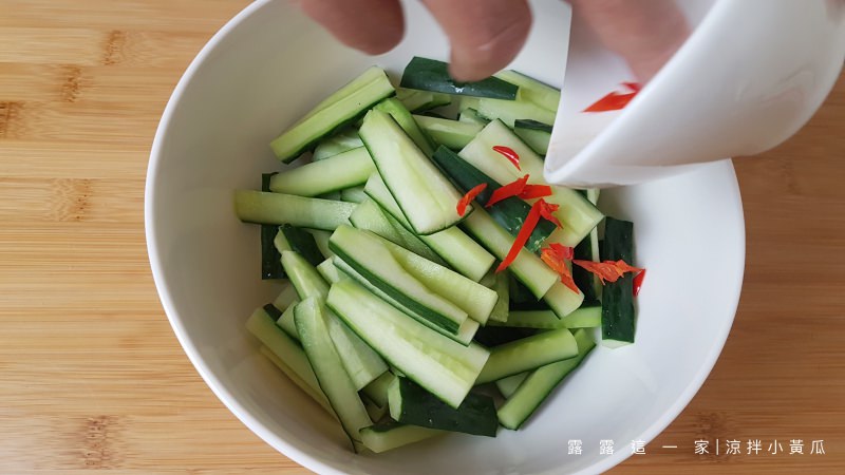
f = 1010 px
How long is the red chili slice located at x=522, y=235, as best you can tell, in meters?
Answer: 0.026
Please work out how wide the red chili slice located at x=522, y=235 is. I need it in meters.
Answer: 0.003
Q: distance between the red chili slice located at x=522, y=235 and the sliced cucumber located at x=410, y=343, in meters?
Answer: 0.048
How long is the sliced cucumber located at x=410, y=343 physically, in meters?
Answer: 0.052
